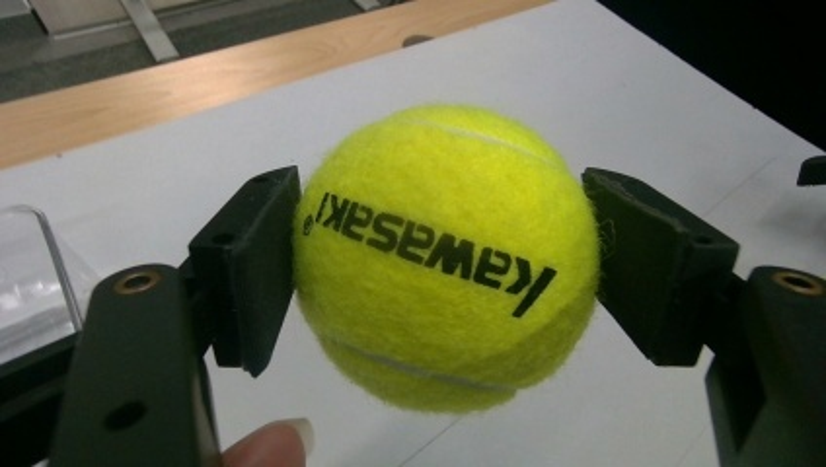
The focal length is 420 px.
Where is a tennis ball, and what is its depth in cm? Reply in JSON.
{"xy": [445, 238], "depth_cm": 8.0}
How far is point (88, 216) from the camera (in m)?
0.273
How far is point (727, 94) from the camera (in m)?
0.471
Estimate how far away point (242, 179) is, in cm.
30.7
